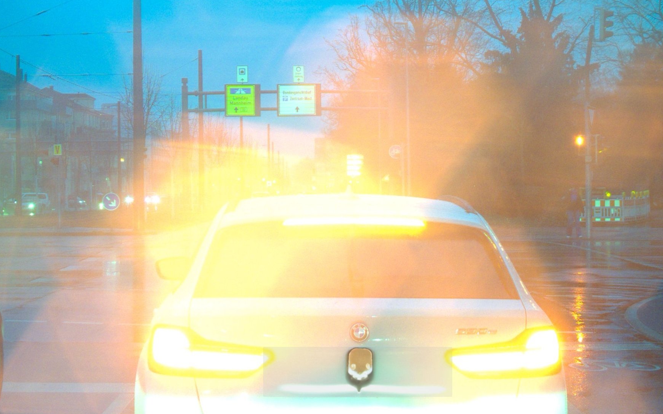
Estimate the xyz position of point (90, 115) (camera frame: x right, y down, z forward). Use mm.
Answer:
(-8242, -3101, 44442)

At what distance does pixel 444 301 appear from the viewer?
194 inches

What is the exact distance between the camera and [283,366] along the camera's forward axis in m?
4.86

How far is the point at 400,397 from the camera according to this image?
4842mm

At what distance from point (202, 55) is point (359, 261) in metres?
64.8

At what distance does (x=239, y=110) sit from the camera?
69007 mm

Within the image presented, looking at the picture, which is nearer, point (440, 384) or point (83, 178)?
point (440, 384)

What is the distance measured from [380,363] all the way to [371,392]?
0.39 feet

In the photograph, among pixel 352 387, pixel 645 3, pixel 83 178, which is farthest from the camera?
pixel 83 178

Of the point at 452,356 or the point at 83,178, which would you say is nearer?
the point at 452,356

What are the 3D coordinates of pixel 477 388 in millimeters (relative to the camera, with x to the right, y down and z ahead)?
(549, 678, 4911)

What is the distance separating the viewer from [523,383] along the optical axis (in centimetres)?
489

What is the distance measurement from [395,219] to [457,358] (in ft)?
2.04

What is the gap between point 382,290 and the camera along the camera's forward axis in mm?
4883

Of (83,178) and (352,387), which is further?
(83,178)

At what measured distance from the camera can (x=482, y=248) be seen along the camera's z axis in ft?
16.1

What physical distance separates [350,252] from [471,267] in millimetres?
454

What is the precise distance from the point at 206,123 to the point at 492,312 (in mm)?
64792

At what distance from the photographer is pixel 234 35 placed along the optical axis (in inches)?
2710

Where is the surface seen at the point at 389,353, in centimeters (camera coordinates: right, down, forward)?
(22, 55, 489)

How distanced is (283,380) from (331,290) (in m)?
0.38

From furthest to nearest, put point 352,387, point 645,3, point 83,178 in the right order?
point 83,178 → point 645,3 → point 352,387

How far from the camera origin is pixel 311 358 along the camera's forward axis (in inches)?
193
